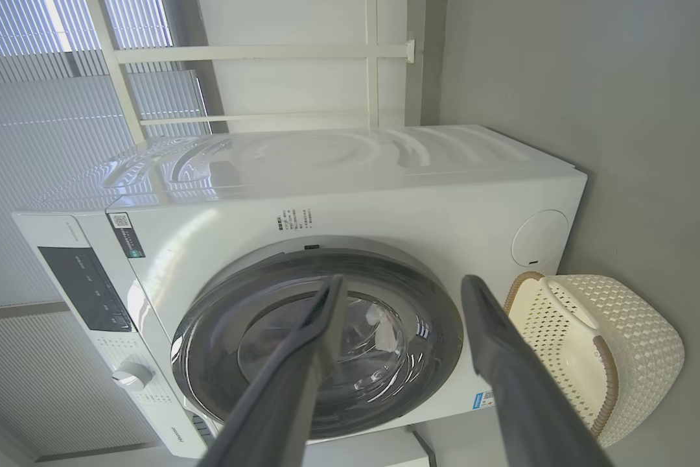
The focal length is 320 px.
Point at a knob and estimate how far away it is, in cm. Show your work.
Pixel: (131, 377)
Edge pixels: (119, 365), (144, 386)
Size in pixels = sqrt((144 - 119)^2 + (386 - 365)^2) = 33 px
Physical size: about 5.1 cm
Distance from the camera = focal length * physical size / size in pixels = 320 * 5.1 / 33 = 49.5 cm
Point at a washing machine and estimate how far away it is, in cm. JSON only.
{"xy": [191, 239], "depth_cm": 40.2}
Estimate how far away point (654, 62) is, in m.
0.380
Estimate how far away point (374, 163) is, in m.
0.508
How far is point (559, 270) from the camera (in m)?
0.585
